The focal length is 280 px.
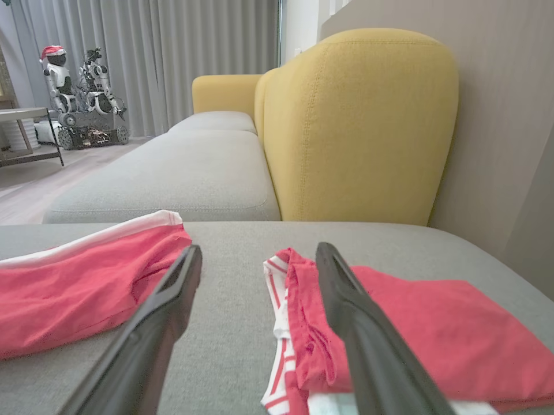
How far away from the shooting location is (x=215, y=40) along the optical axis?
10.904ft

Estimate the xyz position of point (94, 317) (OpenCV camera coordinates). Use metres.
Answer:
(-0.152, 0.092, 0.218)

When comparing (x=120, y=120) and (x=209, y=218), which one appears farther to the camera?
(x=120, y=120)

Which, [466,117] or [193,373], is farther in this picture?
[466,117]

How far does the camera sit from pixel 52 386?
18.3cm

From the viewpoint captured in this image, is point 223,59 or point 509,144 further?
point 223,59

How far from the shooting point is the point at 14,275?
241 mm

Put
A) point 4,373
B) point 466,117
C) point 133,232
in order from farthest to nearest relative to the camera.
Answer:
point 466,117
point 133,232
point 4,373

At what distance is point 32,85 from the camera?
306.1cm

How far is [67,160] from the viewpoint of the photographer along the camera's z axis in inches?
94.25

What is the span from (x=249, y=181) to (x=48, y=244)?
47.4 cm

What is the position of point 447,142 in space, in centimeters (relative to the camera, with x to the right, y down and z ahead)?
(31.7, -12.1, 56.2)

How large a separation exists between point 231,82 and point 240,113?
35.0 centimetres

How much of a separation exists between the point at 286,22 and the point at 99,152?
7.221 ft

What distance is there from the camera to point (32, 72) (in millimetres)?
3023

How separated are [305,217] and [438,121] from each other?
29.6 cm

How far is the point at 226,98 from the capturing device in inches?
107.39

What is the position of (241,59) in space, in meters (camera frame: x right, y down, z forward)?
(-0.419, -1.728, 3.427)

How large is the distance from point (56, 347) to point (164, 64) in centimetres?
376.0

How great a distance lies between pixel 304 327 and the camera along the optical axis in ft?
0.761

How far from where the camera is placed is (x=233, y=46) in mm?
3369

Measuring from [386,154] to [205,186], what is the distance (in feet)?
1.317

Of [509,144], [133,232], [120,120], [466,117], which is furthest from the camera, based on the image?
[120,120]
